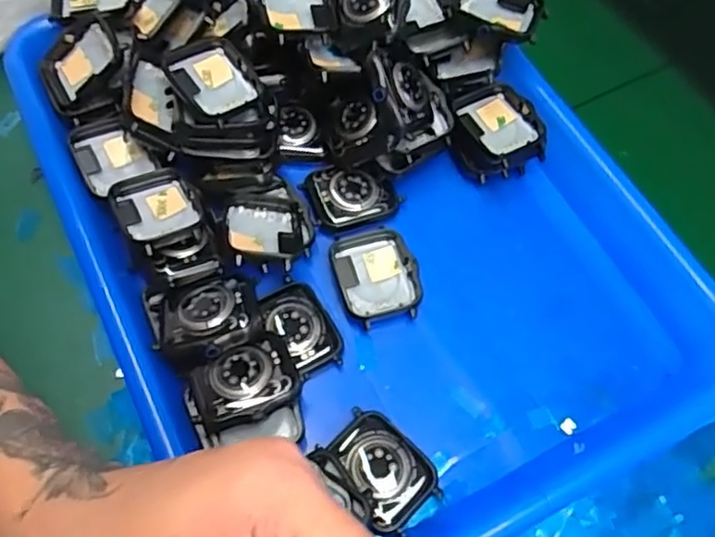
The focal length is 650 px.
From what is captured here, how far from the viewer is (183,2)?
1.084ft

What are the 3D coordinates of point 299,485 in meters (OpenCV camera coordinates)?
(-0.015, 0.056, 0.170)

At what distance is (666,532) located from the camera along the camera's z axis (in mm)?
279

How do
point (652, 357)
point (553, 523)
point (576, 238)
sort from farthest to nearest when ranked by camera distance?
1. point (576, 238)
2. point (652, 357)
3. point (553, 523)

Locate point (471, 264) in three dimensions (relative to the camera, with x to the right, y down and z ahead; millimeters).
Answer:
(57, -2, 331)

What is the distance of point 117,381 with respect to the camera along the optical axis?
0.289m

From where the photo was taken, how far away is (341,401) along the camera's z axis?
0.952ft

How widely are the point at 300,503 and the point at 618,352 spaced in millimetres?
195

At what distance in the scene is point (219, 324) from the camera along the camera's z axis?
27.1 cm

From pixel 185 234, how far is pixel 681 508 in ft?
0.798

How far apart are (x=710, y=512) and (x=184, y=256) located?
0.252 meters

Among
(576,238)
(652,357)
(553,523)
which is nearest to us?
(553,523)

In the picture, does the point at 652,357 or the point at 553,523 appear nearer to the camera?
the point at 553,523

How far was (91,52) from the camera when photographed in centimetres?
33.0

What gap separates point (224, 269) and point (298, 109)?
0.340 feet

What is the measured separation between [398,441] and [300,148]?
6.14 inches

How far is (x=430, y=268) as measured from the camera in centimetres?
32.7

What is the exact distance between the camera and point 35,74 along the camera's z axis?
33.3 cm

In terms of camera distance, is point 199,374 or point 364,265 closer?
point 199,374

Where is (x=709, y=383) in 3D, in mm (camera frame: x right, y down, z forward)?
(148, 48, 283)

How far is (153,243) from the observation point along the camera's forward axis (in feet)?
0.926

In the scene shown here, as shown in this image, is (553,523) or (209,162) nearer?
(553,523)

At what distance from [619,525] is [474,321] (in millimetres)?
104
